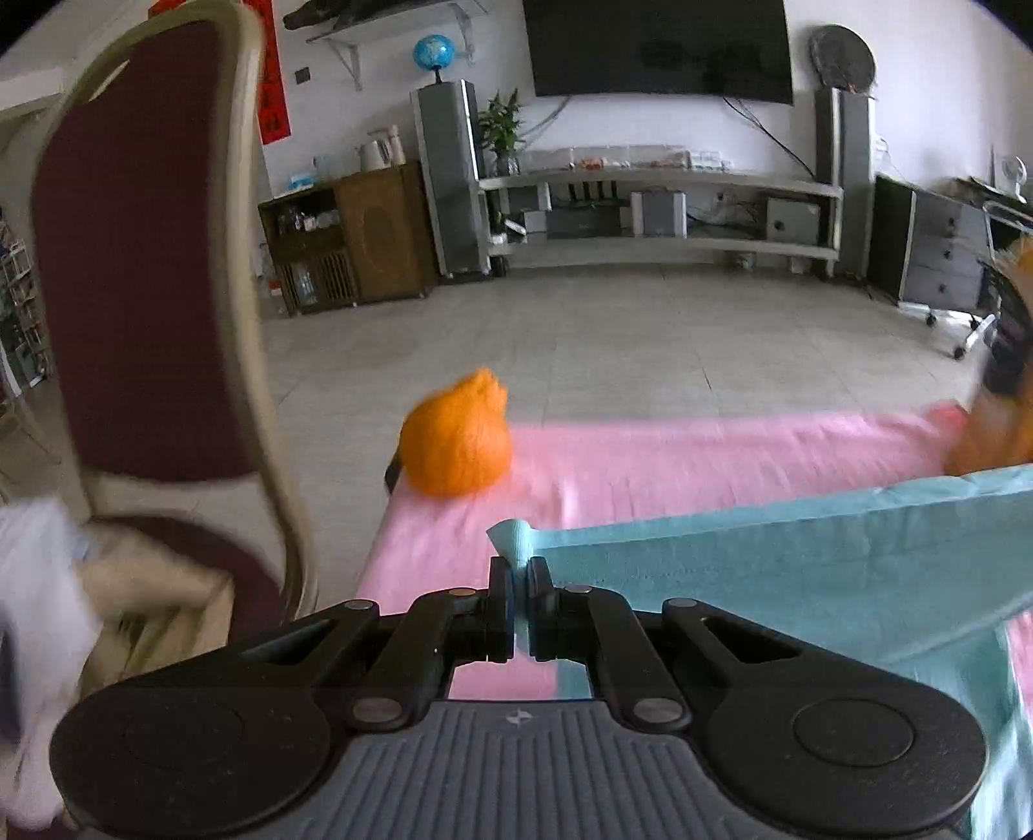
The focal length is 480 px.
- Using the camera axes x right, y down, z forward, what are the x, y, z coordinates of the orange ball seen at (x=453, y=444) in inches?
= (-2.1, -0.3, 14.6)
